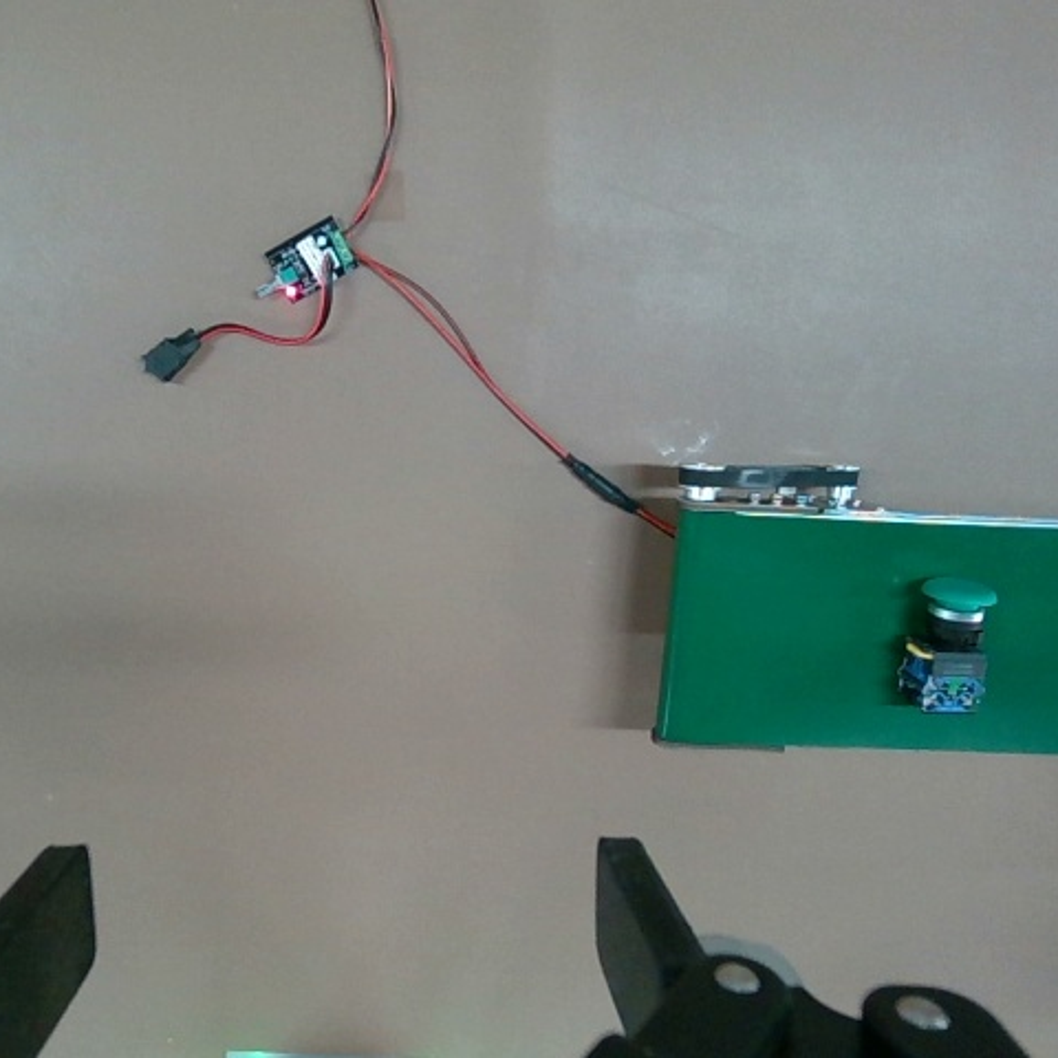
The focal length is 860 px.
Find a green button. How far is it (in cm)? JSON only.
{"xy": [953, 594], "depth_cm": 51.3}
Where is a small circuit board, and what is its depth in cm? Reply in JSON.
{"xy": [316, 252], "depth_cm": 53.0}
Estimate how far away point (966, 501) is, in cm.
57.6
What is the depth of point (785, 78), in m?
0.519
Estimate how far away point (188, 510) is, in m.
0.575
